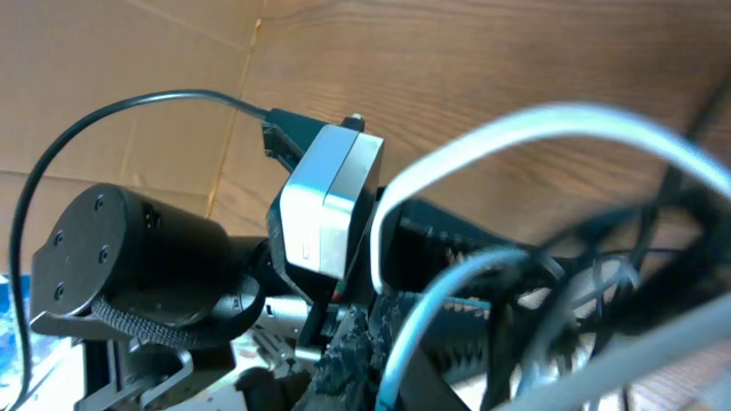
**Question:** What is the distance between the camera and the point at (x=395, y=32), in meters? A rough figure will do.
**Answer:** 0.59

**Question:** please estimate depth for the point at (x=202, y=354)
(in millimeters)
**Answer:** 211

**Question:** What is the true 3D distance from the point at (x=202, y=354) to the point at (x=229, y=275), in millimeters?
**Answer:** 56

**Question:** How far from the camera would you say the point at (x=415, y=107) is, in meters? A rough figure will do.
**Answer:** 0.55

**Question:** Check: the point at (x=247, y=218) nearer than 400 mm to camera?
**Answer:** no

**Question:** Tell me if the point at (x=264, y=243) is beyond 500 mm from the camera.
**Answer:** no

